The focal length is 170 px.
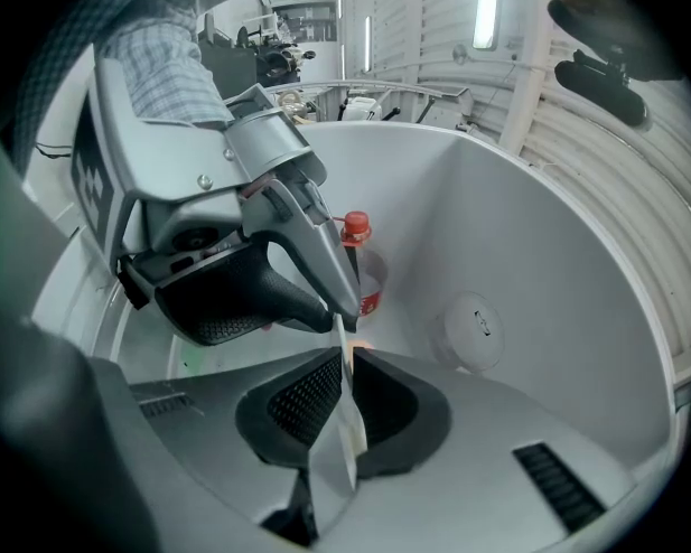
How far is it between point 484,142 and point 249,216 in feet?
0.899

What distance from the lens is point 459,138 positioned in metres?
0.164

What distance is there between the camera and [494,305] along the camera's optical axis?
0.172 metres

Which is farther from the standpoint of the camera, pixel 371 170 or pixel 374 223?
pixel 374 223

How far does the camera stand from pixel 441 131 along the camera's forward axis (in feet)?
0.545

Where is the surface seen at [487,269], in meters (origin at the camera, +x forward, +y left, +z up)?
(0.179, -0.182, 0.008)

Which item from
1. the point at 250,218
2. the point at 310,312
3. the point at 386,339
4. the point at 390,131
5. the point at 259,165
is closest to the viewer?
the point at 259,165

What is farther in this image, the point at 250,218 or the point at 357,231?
the point at 357,231

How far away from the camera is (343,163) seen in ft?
0.624

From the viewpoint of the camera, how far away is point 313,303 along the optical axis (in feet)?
0.473

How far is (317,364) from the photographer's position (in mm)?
73

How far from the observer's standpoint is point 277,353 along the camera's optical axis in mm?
412

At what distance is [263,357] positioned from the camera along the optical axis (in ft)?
1.317

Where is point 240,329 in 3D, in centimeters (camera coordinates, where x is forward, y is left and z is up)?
(11.1, 7.7, -3.9)

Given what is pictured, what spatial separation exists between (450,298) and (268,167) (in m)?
0.303

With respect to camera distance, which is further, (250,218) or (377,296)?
(377,296)

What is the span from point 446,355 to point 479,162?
30.7cm

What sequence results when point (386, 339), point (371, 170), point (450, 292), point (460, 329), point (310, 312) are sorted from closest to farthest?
point (310, 312) < point (371, 170) < point (460, 329) < point (450, 292) < point (386, 339)

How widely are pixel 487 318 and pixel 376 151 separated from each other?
26.2cm

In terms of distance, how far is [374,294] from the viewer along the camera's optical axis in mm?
279

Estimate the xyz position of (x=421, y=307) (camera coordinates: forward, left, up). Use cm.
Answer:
(36.1, -17.2, -7.1)

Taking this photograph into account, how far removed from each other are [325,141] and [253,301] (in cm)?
18.7

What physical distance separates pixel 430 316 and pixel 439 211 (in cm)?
20.8
